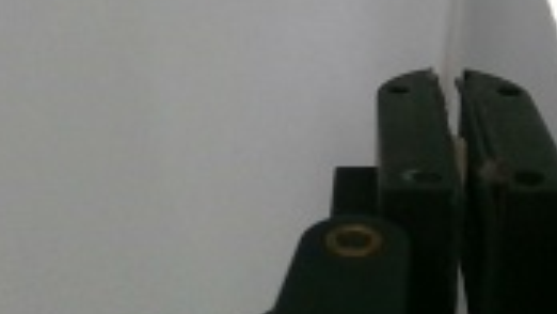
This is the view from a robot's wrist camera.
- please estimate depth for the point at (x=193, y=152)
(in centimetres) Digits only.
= 13
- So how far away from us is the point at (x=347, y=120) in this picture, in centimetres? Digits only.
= 13
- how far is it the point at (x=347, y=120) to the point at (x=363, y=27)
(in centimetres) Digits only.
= 2
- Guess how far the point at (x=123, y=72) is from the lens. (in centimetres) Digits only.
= 14
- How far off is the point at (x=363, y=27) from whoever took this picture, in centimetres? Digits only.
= 13
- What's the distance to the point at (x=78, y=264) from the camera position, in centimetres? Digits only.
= 13
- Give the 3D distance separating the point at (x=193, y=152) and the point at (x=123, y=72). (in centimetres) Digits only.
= 2
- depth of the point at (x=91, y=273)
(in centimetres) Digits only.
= 13
